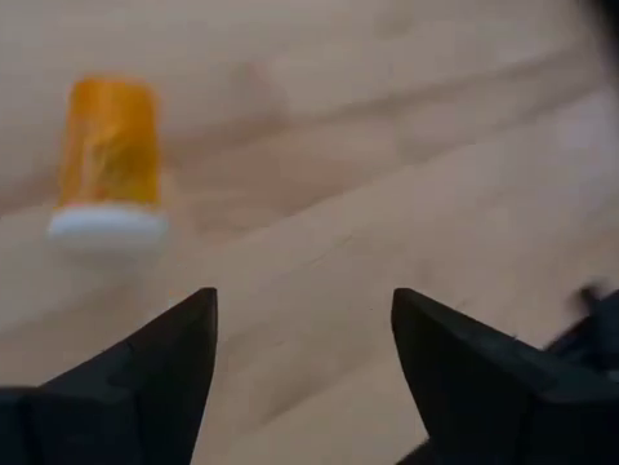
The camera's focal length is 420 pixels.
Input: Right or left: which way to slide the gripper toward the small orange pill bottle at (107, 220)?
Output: left
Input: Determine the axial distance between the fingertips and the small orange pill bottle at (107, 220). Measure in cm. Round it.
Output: 6cm
